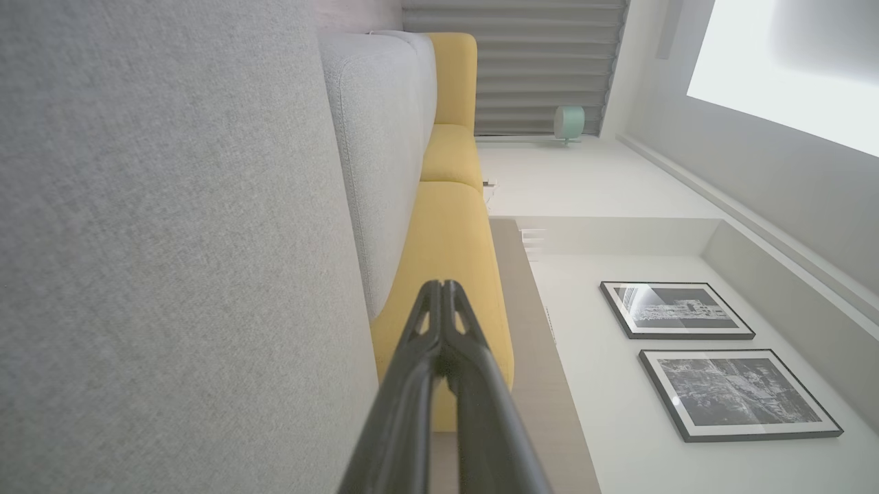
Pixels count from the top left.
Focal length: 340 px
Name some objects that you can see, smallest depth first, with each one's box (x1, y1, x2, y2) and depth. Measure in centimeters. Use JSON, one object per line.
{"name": "black framed picture", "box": [639, 349, 843, 443], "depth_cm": 127.4}
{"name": "black framed picture", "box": [600, 281, 755, 340], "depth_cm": 170.5}
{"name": "mint green lamp", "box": [553, 106, 585, 145], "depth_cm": 306.2}
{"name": "gray curtain", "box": [403, 0, 628, 135], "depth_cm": 326.9}

